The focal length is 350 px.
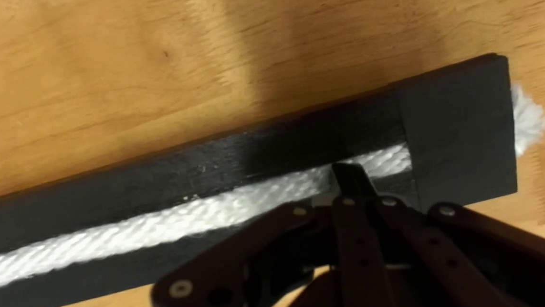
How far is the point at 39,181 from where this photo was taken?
23.8cm

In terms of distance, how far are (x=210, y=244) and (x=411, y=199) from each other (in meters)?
0.104

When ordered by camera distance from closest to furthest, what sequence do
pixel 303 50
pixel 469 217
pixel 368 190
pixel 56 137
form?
pixel 469 217 < pixel 368 190 < pixel 303 50 < pixel 56 137

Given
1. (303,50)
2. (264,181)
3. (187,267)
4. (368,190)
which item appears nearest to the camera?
(187,267)

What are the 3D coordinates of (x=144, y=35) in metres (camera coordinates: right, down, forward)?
(-0.072, -0.067, 0.202)

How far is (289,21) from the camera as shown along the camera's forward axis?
0.196 meters

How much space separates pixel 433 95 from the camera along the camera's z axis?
0.151 metres

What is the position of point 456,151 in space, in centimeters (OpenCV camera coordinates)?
(8.6, -0.1, 16.0)

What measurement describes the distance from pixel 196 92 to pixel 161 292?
0.482ft

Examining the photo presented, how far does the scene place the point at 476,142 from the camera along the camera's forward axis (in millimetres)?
159

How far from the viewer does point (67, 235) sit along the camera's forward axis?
0.600 ft

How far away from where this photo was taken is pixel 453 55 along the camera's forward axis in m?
0.198

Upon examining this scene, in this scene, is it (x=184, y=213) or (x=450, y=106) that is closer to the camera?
(x=450, y=106)

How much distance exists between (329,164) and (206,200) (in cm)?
6.2

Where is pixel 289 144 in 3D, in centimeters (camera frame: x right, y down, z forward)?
(0.8, -0.4, 16.2)

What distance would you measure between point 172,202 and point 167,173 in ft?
0.050

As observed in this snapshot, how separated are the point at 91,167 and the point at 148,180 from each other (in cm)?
8.5

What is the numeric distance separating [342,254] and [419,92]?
0.092 metres

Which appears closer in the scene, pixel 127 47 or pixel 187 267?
pixel 187 267

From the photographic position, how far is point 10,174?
23.7 centimetres

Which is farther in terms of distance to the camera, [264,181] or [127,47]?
[127,47]

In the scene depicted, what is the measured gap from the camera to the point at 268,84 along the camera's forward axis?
208mm

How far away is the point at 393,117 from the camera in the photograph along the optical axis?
155 mm
